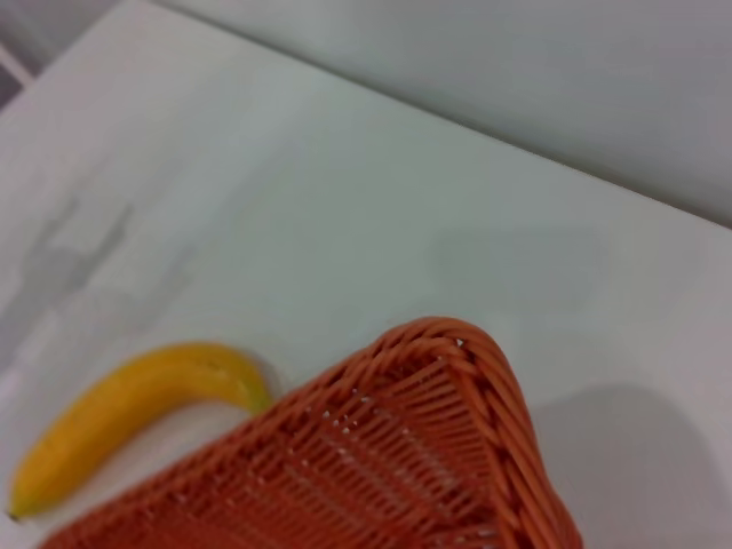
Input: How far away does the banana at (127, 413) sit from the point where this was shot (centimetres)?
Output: around 42.5 centimetres
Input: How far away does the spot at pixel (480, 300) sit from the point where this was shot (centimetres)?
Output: around 42.4 centimetres
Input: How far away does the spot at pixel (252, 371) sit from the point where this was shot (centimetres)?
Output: around 41.5 centimetres
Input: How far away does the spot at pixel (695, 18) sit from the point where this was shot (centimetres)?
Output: around 32.8 centimetres
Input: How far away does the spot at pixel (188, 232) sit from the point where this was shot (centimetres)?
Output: around 53.5 centimetres
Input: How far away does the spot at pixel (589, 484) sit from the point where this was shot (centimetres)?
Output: around 34.7 centimetres
